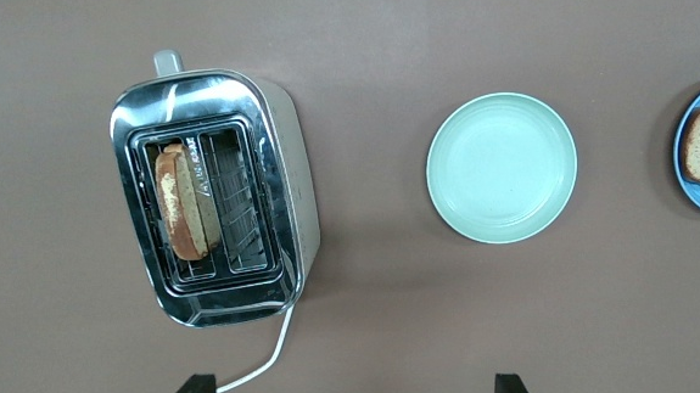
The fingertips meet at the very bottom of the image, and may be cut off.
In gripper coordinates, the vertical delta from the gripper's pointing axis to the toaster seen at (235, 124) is 113 millimetres up.
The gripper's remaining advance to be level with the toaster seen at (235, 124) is 281 millimetres.
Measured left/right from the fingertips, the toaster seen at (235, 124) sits 130 millimetres left.
